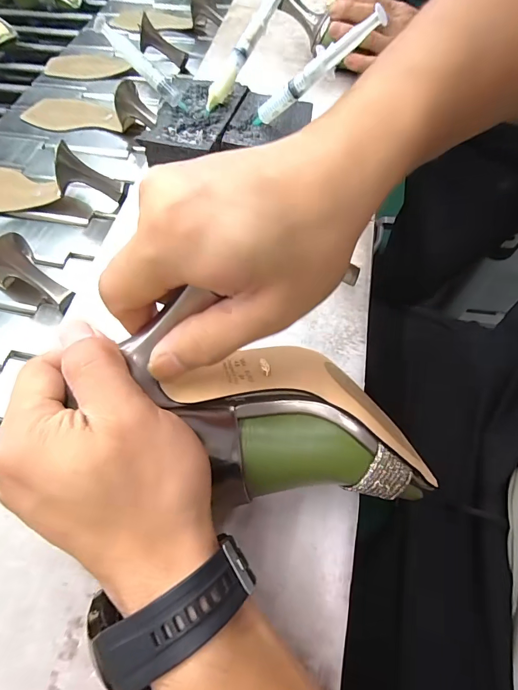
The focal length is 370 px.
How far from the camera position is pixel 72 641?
0.683 ft

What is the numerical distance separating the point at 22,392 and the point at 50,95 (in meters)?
0.645

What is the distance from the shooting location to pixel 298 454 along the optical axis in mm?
206

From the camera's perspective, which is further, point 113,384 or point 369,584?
point 369,584

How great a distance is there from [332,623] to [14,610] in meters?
0.183

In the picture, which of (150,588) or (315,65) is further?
(315,65)

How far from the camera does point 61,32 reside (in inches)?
27.69

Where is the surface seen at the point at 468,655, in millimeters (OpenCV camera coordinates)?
(203, 301, 361)

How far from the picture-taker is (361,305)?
31.7cm

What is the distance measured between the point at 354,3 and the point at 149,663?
2.042ft

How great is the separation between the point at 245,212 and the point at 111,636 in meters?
0.172

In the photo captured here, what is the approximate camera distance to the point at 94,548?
0.149 metres

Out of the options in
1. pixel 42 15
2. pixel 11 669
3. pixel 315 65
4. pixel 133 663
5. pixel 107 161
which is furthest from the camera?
pixel 42 15

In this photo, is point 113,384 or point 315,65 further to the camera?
point 315,65

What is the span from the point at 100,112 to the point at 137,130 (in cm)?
6.5

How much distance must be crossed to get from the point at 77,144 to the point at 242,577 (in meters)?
0.576

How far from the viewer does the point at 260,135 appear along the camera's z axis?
0.375m

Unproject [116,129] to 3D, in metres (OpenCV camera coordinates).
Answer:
(-0.196, -0.297, 0.515)

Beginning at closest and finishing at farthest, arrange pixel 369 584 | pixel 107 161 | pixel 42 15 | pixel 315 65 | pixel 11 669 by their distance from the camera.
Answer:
pixel 11 669
pixel 315 65
pixel 369 584
pixel 107 161
pixel 42 15

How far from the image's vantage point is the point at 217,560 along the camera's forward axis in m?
0.156

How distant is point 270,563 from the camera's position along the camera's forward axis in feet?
0.747

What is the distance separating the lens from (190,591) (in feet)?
0.468

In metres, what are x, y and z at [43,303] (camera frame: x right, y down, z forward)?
(-0.224, -0.044, 0.389)
